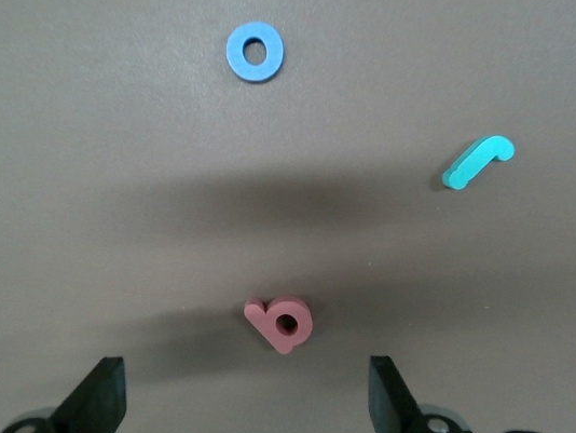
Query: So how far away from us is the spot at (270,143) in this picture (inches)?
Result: 7.6 inches
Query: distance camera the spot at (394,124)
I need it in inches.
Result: 7.7 inches
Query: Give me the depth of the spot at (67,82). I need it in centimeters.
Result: 18.3 centimeters
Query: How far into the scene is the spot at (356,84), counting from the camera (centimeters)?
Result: 19.0 centimeters
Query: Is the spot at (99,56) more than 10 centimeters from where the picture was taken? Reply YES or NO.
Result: YES
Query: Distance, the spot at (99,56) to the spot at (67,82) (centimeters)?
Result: 1.9 centimeters
